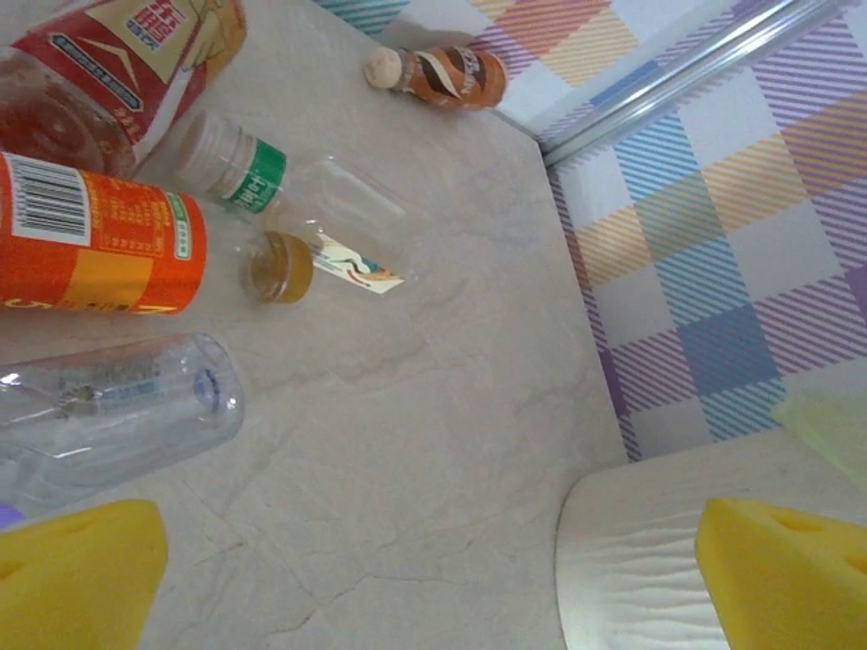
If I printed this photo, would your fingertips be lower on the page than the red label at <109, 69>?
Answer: yes
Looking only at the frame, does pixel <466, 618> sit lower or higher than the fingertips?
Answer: lower
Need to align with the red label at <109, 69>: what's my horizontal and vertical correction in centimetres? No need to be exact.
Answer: 13 centimetres to the left, 7 centimetres up
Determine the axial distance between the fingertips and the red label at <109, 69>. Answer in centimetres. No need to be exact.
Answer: 18 centimetres
